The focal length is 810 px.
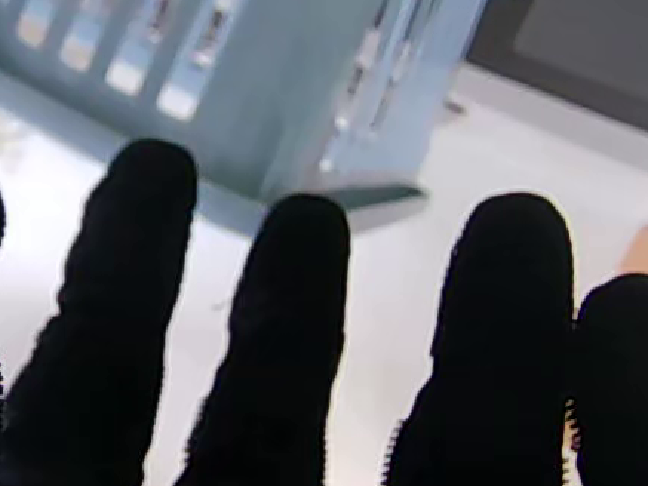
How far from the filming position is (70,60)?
10.07 inches

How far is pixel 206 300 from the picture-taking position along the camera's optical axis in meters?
0.73

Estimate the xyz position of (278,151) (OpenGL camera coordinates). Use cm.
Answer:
(-1.5, 2.8, -24.9)

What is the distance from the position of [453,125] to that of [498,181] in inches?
2.23

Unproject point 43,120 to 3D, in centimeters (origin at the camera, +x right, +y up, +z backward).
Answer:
(-9.2, 4.0, -25.3)

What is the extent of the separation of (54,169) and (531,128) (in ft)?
1.55

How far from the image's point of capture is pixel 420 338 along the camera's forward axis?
66.3 cm

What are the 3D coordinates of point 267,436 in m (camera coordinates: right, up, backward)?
(-0.009, -0.030, -0.129)

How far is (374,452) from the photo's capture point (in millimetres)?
670

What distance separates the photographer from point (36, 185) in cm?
82.7

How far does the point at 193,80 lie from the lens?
0.25 metres

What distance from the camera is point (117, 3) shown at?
0.25 m

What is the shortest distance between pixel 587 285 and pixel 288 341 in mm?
526

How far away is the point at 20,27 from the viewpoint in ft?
0.85

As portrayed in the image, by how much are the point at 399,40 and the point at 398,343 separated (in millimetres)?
385

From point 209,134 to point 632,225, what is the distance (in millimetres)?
442

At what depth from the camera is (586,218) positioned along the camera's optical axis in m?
0.62
